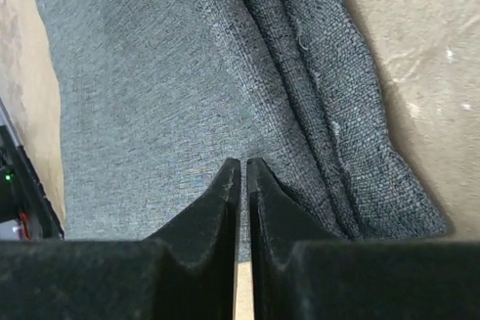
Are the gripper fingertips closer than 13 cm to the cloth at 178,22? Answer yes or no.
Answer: Yes.
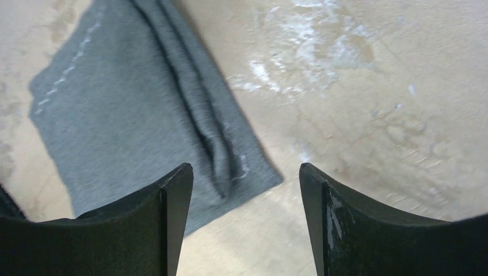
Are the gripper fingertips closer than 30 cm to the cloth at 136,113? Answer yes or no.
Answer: Yes.
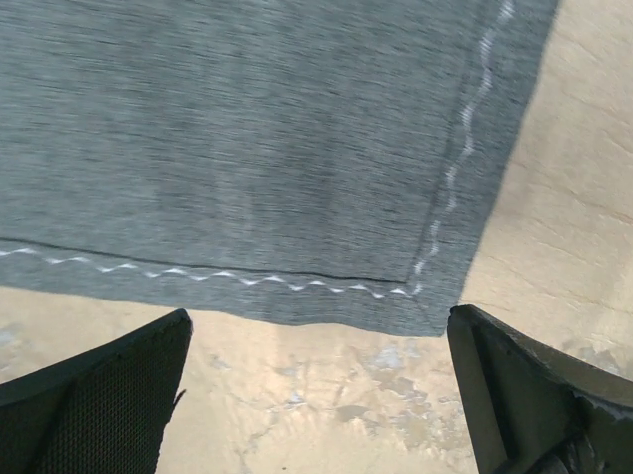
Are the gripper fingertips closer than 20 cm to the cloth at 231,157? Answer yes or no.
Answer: Yes.
